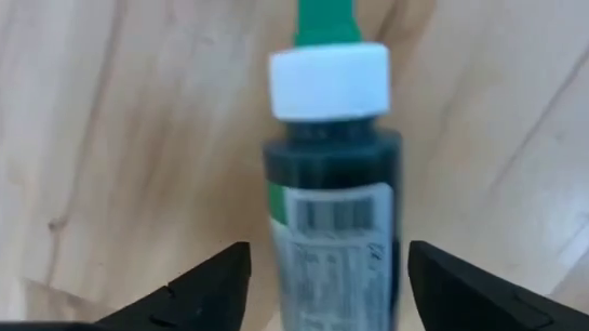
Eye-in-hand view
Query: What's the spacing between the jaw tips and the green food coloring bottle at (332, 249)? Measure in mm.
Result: 30 mm
